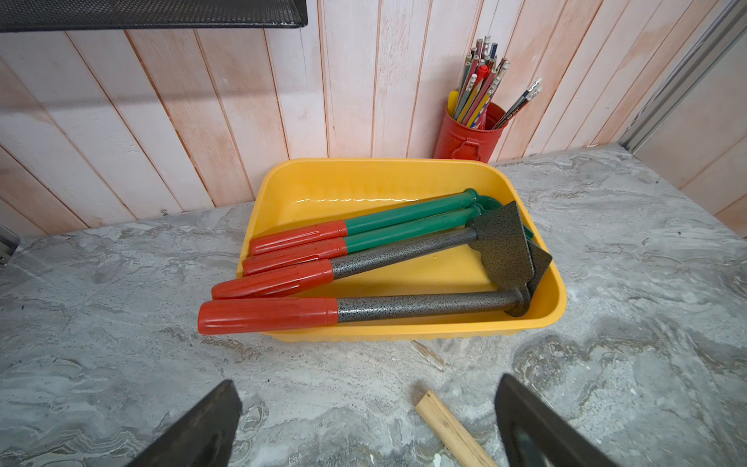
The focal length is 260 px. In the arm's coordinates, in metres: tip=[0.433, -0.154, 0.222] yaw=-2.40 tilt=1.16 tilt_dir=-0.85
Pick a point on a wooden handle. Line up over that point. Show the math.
Wooden handle: at (468, 451)
Going straight down, the gripper lands at: (359, 438)
Offset right in the image ≈ 0.099 m
Offset up in the image ≈ -0.012 m
Image right, in the arm's axes = (cos(yaw), sin(yaw)) = (cos(-2.40), sin(-2.40)) = (-0.737, -0.675)
Image up, in the arm's axes = (-sin(yaw), cos(yaw)) = (0.675, -0.737)
Move = offset right × image right + offset up × image up = 0.099 × (-0.737, -0.675) + (-0.012) × (0.675, -0.737) = (-0.081, -0.058) m
Target = tip + move = (0.433, -0.154) + (-0.081, -0.058) = (0.352, -0.212) m
Length of the move = √((-0.081)² + (-0.058)²) = 0.100 m
Lined up already (within 0.02 m)? 0.100 ≥ 0.02, so no
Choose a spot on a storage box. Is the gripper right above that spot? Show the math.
Storage box: at (312, 190)
Going straight down, the gripper lands at: (359, 438)
Offset right in the image ≈ -0.075 m
Offset up in the image ≈ 0.284 m
Image right, in the arm's axes = (cos(yaw), sin(yaw)) = (cos(-2.40), sin(-2.40)) = (-0.737, -0.675)
Image up, in the arm's axes = (-sin(yaw), cos(yaw)) = (0.675, -0.737)
Move = offset right × image right + offset up × image up = -0.075 × (-0.737, -0.675) + 0.284 × (0.675, -0.737) = (0.247, -0.159) m
Target = tip + move = (0.433, -0.154) + (0.247, -0.159) = (0.680, -0.313) m
Length of the move = √(0.247² + (-0.159)²) = 0.294 m
Lined up (within 0.02 m)? 0.294 ≥ 0.02, so no
